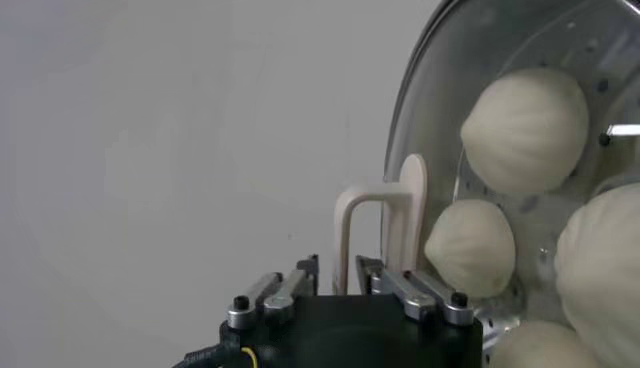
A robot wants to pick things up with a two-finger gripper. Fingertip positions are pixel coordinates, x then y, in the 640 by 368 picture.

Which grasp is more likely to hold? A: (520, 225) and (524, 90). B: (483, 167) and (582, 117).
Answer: B

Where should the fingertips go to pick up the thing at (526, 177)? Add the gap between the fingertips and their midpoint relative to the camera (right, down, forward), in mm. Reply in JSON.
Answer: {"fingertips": [[502, 200], [532, 56]], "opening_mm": 88, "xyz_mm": [121, -35, 202]}

